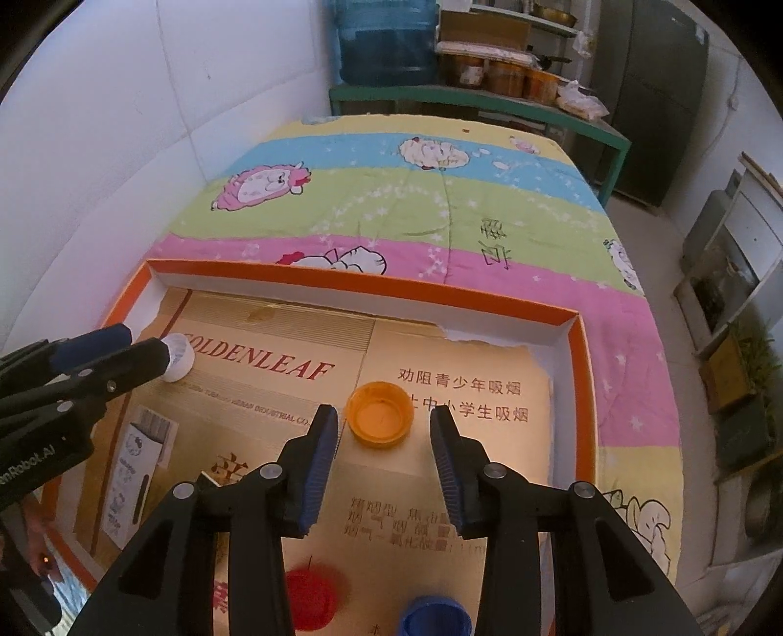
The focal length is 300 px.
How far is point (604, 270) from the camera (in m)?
0.203
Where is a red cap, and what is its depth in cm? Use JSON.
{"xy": [300, 581], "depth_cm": 8.9}
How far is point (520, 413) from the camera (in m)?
0.138
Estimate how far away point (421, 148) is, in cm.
32.4
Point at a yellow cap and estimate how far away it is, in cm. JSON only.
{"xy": [379, 411], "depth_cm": 13.7}
